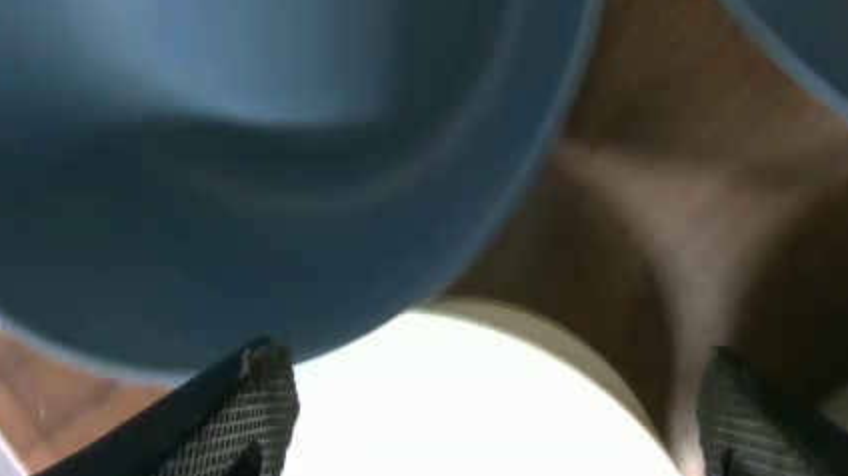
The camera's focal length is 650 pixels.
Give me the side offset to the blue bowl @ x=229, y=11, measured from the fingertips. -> Looks like 0.073 m to the left.
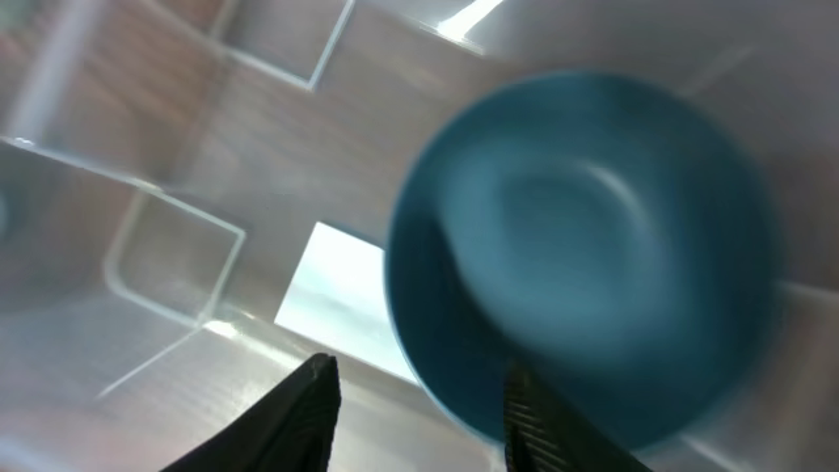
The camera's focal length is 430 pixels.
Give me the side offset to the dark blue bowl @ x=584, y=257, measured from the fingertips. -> Looks like 0.096 m to the right.
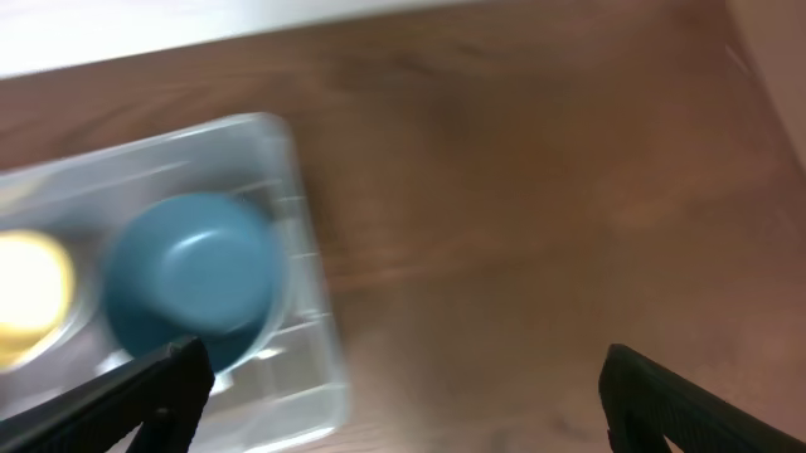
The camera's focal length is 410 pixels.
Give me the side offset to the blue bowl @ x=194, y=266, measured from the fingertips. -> Looks like 0.219 m to the left.
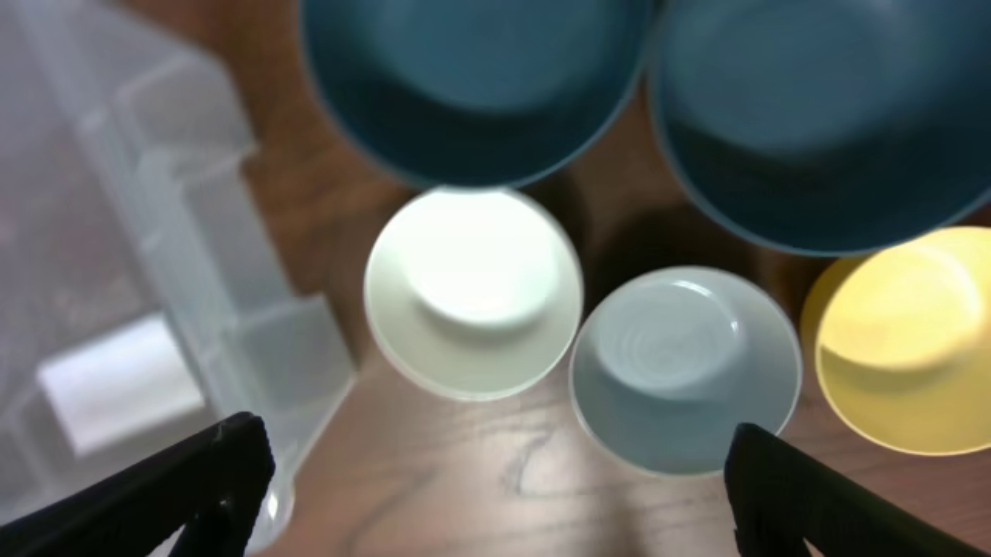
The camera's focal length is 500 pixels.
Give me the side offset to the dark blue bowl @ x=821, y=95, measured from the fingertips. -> Looks like 0.180 m to the right.
